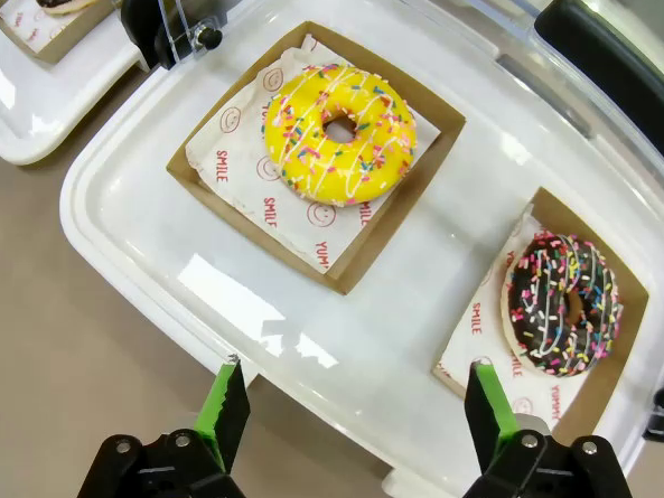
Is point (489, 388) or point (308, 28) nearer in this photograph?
point (489, 388)

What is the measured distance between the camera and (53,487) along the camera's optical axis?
8.18 inches

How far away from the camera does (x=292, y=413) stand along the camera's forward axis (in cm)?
23.8

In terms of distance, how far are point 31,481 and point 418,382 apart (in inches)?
11.68

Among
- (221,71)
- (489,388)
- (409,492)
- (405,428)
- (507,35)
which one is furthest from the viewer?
(507,35)

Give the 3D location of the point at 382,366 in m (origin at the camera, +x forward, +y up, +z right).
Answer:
(0.242, -0.072, 0.031)

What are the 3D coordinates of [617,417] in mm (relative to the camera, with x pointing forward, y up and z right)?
(245, -133, 227)

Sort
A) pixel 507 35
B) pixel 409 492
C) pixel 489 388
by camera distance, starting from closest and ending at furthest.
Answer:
pixel 489 388 → pixel 409 492 → pixel 507 35

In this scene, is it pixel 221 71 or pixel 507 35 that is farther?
pixel 507 35

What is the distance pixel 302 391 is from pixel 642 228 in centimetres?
31.0

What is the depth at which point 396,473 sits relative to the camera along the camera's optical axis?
21.1cm

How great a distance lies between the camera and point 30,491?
20.4 centimetres

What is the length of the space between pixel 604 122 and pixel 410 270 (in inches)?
8.64

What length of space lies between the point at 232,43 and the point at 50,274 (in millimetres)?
207

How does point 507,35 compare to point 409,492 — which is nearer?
point 409,492

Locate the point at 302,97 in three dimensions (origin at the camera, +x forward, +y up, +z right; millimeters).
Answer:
(233, 91, -18)

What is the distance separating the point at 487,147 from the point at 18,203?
357 millimetres

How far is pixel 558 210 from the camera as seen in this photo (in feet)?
0.797

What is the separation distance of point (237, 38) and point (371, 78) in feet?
0.337

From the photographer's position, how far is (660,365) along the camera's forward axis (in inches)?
9.75

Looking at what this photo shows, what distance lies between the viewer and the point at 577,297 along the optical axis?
234 mm

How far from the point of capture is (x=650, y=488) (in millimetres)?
248

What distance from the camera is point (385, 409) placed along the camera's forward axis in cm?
23.6
